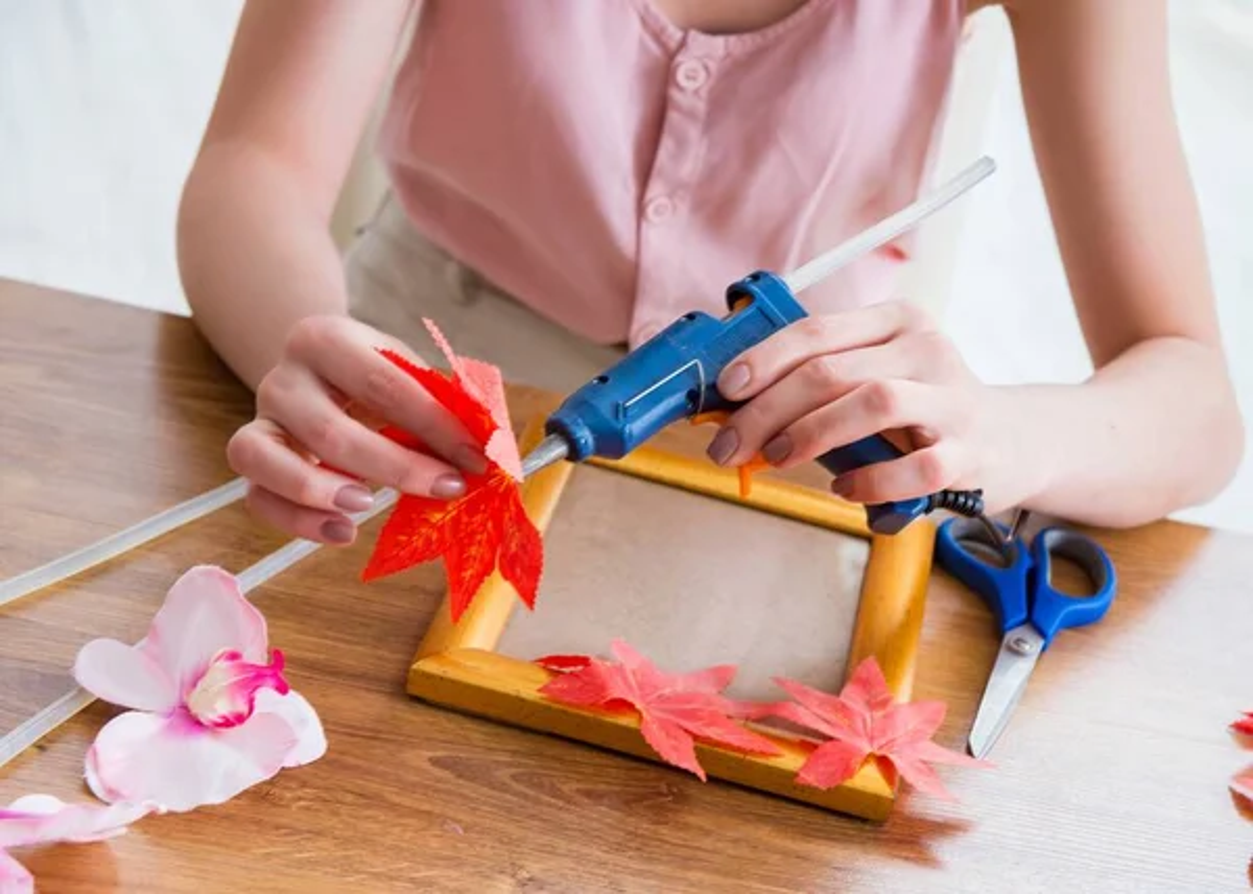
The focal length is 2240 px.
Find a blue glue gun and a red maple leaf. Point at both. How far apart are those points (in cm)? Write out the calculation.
Blue glue gun: pixel (711, 351), depth ~ 94.6 cm
Red maple leaf: pixel (483, 500), depth ~ 95.0 cm
Offset across the image ~ 11.5 cm
Depth offset = 95.0 - 94.6 = 0.4 cm
Total distance = sqrt(offset across the image**2 + depth offset**2) = sqrt(11.5**2 + 0.4**2) = 11.5 cm
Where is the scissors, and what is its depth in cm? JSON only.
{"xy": [1022, 602], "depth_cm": 107.1}
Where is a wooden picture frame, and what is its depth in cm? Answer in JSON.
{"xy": [521, 681], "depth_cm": 97.0}
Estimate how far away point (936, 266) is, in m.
1.495
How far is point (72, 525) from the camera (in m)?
1.040
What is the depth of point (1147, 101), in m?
1.234
